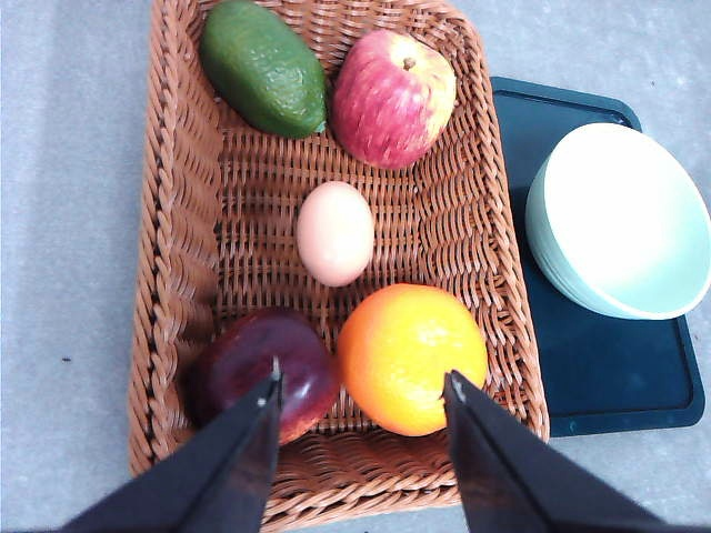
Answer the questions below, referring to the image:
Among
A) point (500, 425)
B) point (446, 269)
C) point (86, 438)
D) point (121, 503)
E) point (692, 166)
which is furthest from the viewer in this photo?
point (692, 166)

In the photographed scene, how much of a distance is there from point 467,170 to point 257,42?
0.14 metres

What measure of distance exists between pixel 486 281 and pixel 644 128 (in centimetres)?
27.9

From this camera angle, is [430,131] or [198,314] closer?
[198,314]

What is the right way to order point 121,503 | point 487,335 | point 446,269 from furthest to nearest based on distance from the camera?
point 446,269 > point 487,335 > point 121,503

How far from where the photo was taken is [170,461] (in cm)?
8.5

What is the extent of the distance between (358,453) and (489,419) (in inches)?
6.69

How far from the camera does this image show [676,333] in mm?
396

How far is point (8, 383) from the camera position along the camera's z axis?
0.24 meters

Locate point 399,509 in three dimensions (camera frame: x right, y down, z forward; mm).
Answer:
(13, 108, 224)

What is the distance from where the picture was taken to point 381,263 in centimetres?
31.9

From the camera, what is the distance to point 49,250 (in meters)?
0.27

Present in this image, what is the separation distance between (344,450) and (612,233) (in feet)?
0.88

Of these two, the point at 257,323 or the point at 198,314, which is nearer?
the point at 257,323

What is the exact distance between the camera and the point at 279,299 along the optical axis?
11.41 inches

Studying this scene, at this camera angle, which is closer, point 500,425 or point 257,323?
point 500,425

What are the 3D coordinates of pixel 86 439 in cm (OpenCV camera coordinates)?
(-13.8, 8.5, 24.8)

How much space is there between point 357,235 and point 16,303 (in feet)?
0.58

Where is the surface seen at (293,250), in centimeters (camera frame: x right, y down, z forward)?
(-4.5, -0.9, 30.1)

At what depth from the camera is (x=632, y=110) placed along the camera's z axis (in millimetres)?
461

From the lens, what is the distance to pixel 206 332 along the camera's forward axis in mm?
261

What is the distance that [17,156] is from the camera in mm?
276

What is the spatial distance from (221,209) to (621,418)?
299 millimetres
